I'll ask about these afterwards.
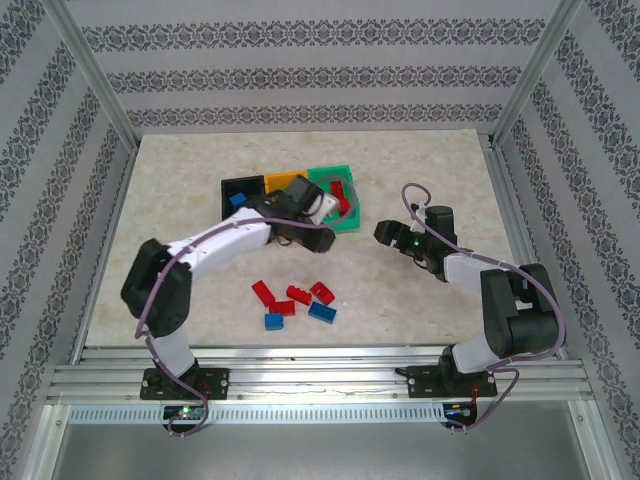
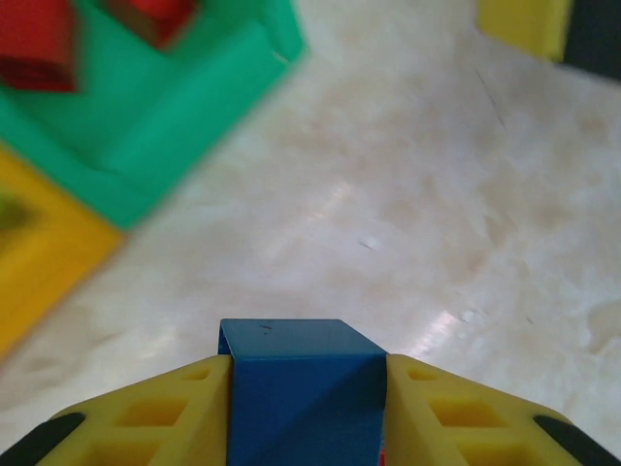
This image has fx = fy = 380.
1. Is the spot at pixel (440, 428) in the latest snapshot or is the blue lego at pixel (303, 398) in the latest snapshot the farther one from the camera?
The more distant is the blue lego at pixel (303, 398) in the latest snapshot.
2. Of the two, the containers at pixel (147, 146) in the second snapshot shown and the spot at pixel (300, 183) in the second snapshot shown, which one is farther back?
The more distant is the spot at pixel (300, 183) in the second snapshot shown.
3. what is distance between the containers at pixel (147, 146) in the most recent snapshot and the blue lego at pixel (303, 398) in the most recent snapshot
They're about 11.4 centimeters apart.
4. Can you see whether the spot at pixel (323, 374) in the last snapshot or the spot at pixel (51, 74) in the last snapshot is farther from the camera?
The spot at pixel (51, 74) in the last snapshot, I'd say.
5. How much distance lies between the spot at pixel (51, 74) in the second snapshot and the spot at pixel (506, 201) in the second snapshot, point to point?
24.9 centimeters or so.
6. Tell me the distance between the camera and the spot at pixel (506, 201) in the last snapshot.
Roughly 23.2 centimeters from the viewpoint.
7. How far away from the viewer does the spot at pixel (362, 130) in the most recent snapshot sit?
21.7 centimeters or so.
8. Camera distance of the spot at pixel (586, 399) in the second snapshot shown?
Maybe 23.3 centimeters.
